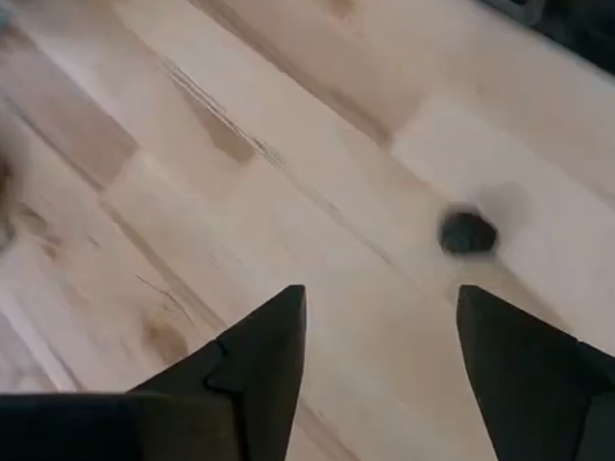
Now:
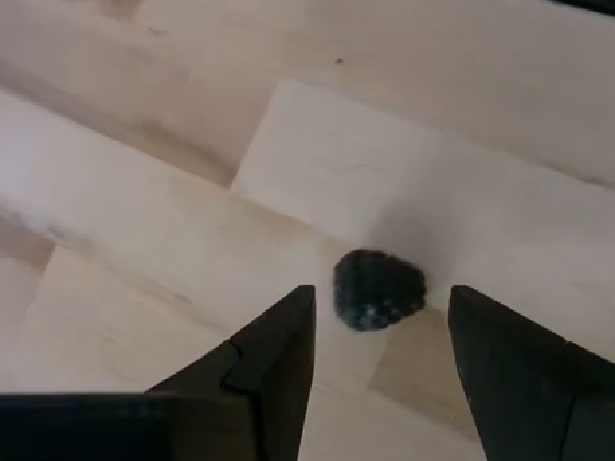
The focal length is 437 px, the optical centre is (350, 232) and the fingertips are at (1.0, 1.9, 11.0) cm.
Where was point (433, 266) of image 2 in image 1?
[504, 232]
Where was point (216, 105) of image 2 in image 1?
[387, 91]
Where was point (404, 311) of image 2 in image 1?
[483, 247]
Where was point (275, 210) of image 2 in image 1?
[410, 170]
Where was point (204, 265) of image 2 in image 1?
[354, 192]
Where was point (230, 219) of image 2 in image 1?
[376, 167]
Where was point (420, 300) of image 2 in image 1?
[492, 248]
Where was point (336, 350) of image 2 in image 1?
[428, 265]
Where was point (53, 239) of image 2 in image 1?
[255, 147]
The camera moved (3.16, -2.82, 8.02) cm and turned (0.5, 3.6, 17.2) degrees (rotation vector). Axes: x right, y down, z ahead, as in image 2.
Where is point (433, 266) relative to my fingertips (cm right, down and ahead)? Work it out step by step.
Match in image 1: (504, 232)
Lens distortion: small
Without the rotation = (504, 232) rotated by (-0.5, -3.6, -17.2) degrees = (468, 195)
Shift in y = 195 - 266 = -71 px
Pixels from centre = 195 - 232 = -37 px
Depth = (focal length * move down - pixels from centre * move ahead) / shift = (437 * (-2.82) - (-37) * 8.02) / (-71) = (-1232.34 - (-296.74)) / (-71) = -935.6 / (-71) = 13.2 cm
Right of the camera = (x - centre x) * depth / focal length = (433 - 350) * 13.2 / 437 = 2.5 cm
Down from the camera = (y - centre y) * depth / focal length = (266 - 232) * 13.2 / 437 = 1.0 cm
Offset = (right, down, depth) - fingertips = (2.5, 1.0, 13.2) - (1.0, 1.9, 11.0) = (1.5, -0.9, 2.2) cm
Between the fingers? no
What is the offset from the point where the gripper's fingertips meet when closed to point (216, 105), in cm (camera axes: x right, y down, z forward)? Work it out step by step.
Match in image 1: (387, 91)
Lens distortion: small
Without the rotation = (387, 91) rotated by (-0.5, -3.6, -17.2) degrees = (317, 95)
Shift in x = 317 - 216 = 101 px
Pixels from centre = 317 - 350 = -33 px
Depth = (focal length * move right - pixels from centre * move ahead) / shift = (437 * 3.16 - (-33) * 8.02) / 101 = (1380.92 - (-264.66)) / 101 = 1645.58 / 101 = 16.3 cm
Right of the camera = (x - centre x) * depth / focal length = (216 - 350) * 16.3 / 437 = -5.0 cm
Down from the camera = (y - centre y) * depth / focal length = (105 - 232) * 16.3 / 437 = -4.7 cm
Offset = (right, down, depth) - fingertips = (-5.0, -4.7, 16.3) - (1.0, 1.9, 11.0) = (-6.0, -6.6, 5.3) cm
Between the fingers? no
